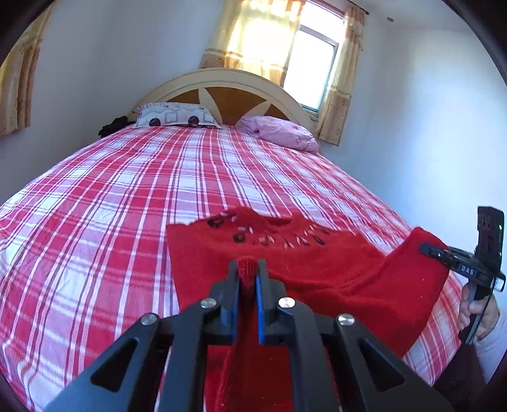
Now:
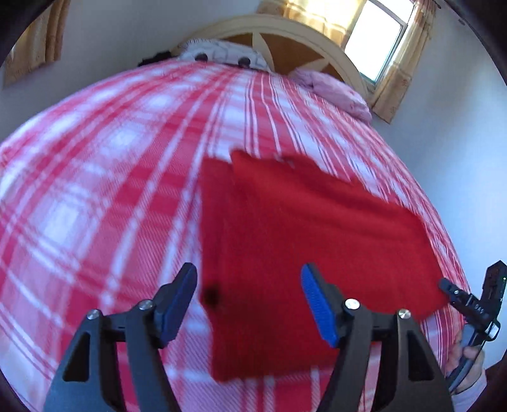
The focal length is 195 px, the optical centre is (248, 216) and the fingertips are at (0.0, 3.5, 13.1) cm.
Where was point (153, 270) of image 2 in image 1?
[146, 308]
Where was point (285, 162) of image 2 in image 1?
[229, 218]
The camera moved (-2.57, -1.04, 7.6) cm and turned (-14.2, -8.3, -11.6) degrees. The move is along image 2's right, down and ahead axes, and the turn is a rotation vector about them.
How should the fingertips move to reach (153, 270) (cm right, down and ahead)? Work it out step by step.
Match in image 1: (146, 308)
Lens distortion: too large to triangulate
Estimated depth: about 13.6 cm
Right of the camera: about -7.4 cm
Down from the camera: about 4.2 cm
Offset = (right, down, depth) - fingertips = (-7.4, 4.2, 13.6) - (0.0, 3.5, 13.1) = (-7.4, 0.7, 0.5) cm
If I closed now, would that point be between the fingertips? no
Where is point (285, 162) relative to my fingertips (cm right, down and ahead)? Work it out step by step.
Match in image 1: (229, 218)
Lens distortion: small
Corrected for the turn = (229, 218) rotated by (14.2, 8.3, 11.6) degrees = (262, 168)
Disparity in x = 262 - 285 = -23 px
Pixels from centre = 262 - 248 = 14 px
Depth = (focal length * move right - pixels from centre * move ahead) / disparity = (195 * (-2.57) - 14 * 7.6) / (-23) = (-501.15 - 106.4) / (-23) = -607.55 / (-23) = 26.4 cm
Right of the camera: about 5.2 cm
Down from the camera: about -7.6 cm
Offset = (right, down, depth) - fingertips = (5.2, -7.6, 26.4) - (0.0, 3.5, 13.1) = (5.2, -11.1, 13.3) cm
If I closed now, would that point be between the fingertips? no
